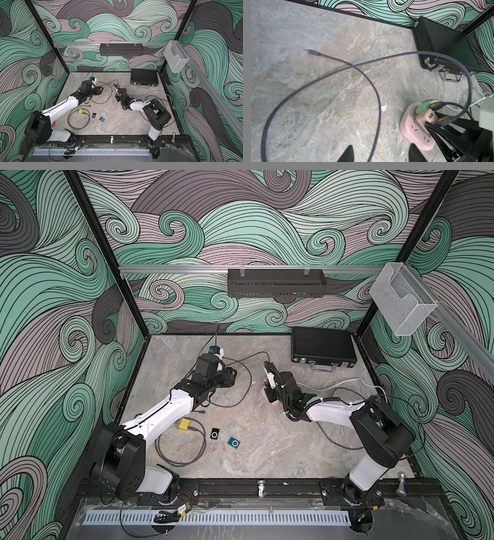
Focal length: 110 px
claw alignment to the free plug @ (312, 52): Left: 7 inches, up: 1 inch
the pink power strip @ (413, 134) left-right relation to gripper: Right
the free plug @ (312, 52) observed depth: 11 inches
